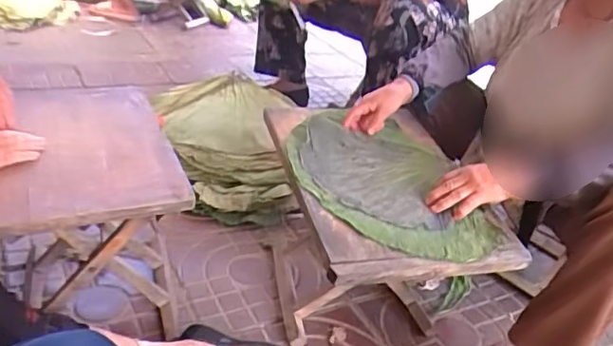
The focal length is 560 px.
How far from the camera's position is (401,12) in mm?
1410

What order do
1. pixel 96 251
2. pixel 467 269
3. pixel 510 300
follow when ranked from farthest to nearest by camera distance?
pixel 510 300 → pixel 96 251 → pixel 467 269

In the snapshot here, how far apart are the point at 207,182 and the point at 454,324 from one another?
2.138ft

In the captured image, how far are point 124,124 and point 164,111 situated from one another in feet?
1.559

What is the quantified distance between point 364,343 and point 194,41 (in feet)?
5.781

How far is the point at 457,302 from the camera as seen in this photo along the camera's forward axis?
47.43 inches

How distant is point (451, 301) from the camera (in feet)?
3.935

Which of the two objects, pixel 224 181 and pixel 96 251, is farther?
pixel 224 181

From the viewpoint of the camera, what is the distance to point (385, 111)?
1.051 metres

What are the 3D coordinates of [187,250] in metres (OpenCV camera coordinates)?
(-0.264, 0.171, 1.237)

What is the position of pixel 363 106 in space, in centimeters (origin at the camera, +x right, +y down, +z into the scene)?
(10.9, -12.5, 105.8)

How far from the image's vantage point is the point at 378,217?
2.828ft

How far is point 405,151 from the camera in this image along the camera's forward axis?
3.428 feet

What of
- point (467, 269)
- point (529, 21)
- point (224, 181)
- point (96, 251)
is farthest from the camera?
point (224, 181)

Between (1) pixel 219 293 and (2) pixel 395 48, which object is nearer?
(1) pixel 219 293

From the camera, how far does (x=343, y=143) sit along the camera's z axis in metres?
1.029

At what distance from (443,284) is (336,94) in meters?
1.070

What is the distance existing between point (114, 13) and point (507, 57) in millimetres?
1881

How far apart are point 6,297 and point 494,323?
901mm

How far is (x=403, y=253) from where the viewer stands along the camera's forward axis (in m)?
0.793

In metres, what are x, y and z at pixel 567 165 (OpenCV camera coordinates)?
(0.426, -0.012, 0.910)

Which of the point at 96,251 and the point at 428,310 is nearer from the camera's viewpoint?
the point at 96,251

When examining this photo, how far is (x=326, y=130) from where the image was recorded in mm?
1040
